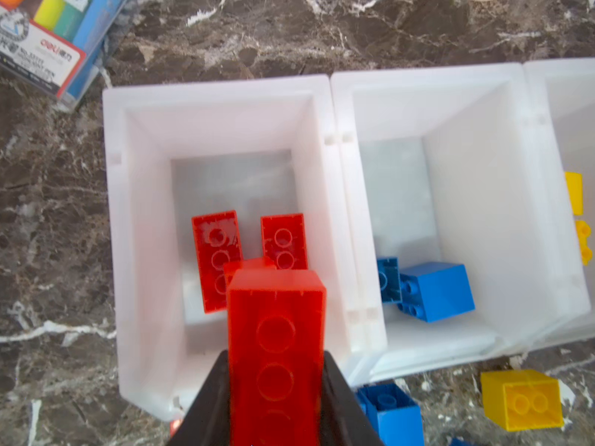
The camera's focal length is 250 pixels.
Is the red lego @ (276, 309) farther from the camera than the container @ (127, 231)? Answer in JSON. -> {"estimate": false}
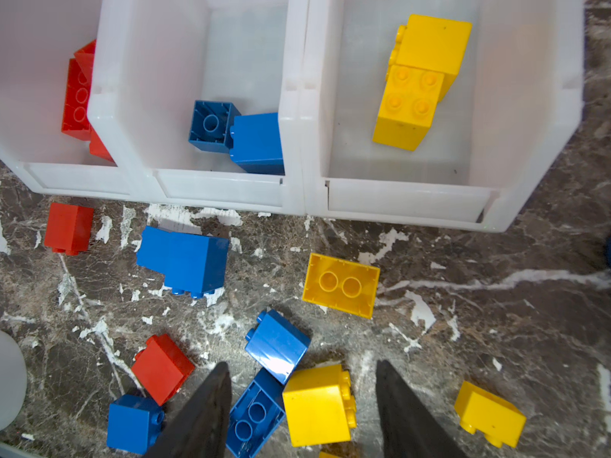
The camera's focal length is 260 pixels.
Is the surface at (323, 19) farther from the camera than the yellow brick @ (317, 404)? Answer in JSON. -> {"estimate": false}
